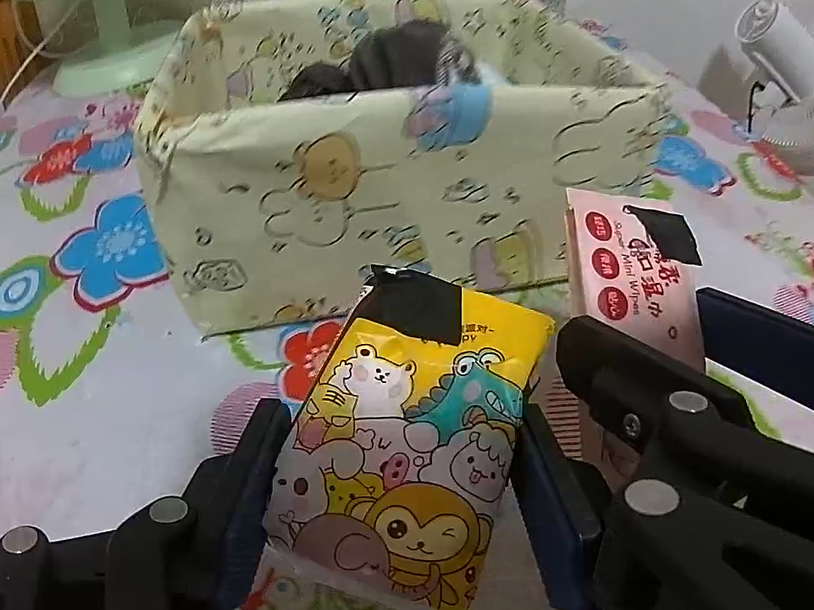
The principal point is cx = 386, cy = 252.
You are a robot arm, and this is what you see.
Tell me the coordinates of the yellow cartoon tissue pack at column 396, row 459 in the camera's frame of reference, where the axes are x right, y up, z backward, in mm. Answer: (0, -36, -98)
